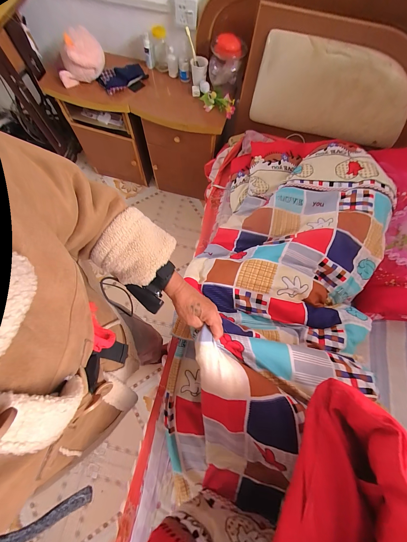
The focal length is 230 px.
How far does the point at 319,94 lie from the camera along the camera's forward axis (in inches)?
35.24

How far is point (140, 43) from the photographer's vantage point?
843 millimetres

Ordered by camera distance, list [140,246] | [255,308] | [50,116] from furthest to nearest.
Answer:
[50,116] → [255,308] → [140,246]

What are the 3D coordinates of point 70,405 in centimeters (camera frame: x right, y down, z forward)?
(-10.5, 10.7, 18.0)

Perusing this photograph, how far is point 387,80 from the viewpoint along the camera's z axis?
78.8 centimetres

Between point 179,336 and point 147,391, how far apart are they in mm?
703

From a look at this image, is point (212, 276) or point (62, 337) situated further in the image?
point (212, 276)

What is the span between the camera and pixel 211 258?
2.364 feet

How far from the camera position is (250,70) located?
3.163 feet

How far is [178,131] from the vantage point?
3.115 ft

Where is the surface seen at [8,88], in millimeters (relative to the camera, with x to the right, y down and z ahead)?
(-853, -802, 992)

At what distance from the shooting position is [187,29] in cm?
81.0

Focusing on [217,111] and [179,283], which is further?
[217,111]

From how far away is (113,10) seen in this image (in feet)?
2.307

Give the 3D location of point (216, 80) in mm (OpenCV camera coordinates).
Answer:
(51, -773, 918)

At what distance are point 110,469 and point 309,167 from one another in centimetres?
149.7

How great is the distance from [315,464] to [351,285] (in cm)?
50.0

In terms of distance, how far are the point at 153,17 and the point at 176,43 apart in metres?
0.114

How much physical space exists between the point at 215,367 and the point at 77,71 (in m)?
1.154

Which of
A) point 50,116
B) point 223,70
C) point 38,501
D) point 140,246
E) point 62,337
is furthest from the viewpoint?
point 50,116

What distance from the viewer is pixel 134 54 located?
0.891 meters

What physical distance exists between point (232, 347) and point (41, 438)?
324 millimetres
